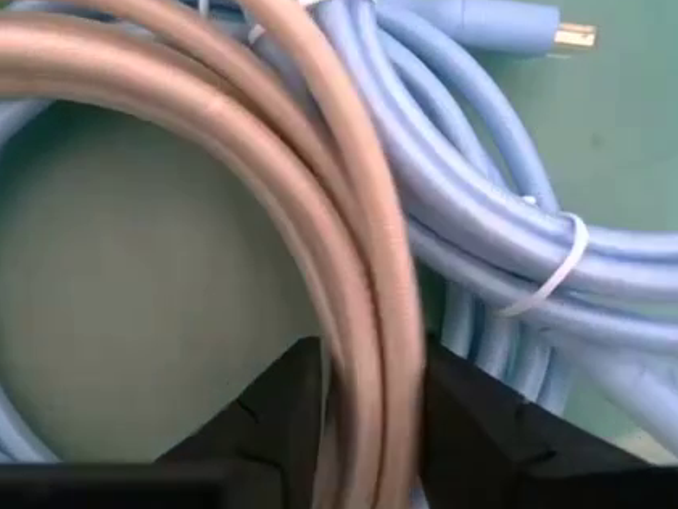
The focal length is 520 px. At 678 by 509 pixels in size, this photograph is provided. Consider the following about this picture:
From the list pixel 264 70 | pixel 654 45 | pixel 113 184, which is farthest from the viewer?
pixel 654 45

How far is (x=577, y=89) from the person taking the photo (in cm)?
13.2

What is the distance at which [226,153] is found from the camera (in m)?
0.09

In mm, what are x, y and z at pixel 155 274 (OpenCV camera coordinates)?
(-39, 4, 109)

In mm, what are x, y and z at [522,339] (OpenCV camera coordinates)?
(37, 17, 106)

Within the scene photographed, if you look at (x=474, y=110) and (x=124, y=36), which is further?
(x=474, y=110)

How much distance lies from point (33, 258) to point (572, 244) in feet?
0.34

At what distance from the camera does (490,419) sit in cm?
6.9

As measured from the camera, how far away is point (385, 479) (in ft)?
0.29

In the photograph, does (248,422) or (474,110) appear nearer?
(248,422)

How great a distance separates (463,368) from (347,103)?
1.85 inches

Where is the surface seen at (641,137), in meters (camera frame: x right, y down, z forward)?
(0.075, -0.029, 0.135)

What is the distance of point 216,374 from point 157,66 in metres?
0.06

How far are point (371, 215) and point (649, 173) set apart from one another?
0.291 ft

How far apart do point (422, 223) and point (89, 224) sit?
6.8 cm

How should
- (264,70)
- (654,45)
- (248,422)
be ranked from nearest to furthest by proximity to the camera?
(248,422), (264,70), (654,45)

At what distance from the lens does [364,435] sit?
0.09 metres

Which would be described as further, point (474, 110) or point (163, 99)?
point (474, 110)

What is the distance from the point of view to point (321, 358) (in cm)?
9.4

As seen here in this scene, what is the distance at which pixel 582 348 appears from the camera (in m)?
0.10

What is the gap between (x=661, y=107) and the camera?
0.14 metres

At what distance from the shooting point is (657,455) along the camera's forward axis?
0.13 meters
